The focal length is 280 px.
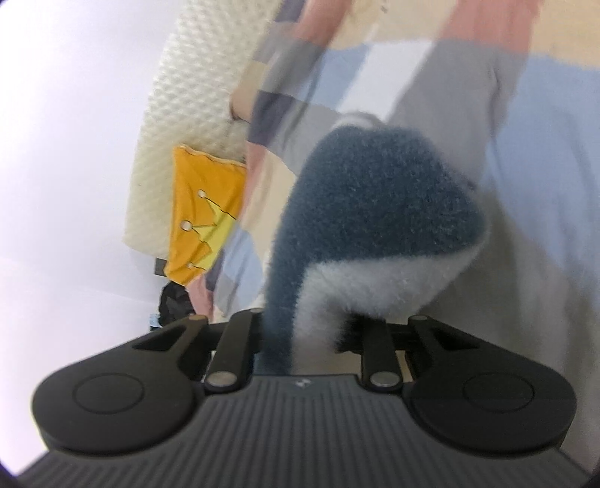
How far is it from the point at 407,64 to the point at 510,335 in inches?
14.57

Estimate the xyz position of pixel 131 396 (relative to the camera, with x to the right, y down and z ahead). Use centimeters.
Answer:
(-3.7, 3.5, 4.3)

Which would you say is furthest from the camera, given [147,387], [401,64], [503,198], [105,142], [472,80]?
[105,142]

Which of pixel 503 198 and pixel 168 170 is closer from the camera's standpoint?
pixel 503 198

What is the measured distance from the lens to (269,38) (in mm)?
803

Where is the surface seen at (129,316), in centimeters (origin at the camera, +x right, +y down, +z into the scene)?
(-107.9, 51.1, 141.1)

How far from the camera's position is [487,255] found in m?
0.18

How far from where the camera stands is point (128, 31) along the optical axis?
74.8 centimetres

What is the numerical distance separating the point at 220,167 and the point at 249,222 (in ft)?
1.09

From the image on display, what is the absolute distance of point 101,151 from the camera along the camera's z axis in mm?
1005

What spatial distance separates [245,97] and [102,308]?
4.809ft

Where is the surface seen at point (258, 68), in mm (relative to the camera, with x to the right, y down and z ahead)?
(-161, -565, 827)

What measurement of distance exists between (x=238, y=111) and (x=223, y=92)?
0.12 meters

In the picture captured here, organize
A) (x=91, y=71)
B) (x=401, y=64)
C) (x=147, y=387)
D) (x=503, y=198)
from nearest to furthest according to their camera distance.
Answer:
(x=147, y=387), (x=503, y=198), (x=401, y=64), (x=91, y=71)

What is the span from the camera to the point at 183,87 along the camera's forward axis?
909mm

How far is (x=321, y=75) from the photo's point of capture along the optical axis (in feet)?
2.01

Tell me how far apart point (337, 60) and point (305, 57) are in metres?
0.12

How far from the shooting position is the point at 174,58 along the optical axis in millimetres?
840

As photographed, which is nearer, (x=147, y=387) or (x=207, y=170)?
(x=147, y=387)

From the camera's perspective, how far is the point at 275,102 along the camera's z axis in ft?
2.35

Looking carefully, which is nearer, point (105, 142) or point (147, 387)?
point (147, 387)

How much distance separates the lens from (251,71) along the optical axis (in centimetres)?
86.5

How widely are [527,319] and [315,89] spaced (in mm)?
651
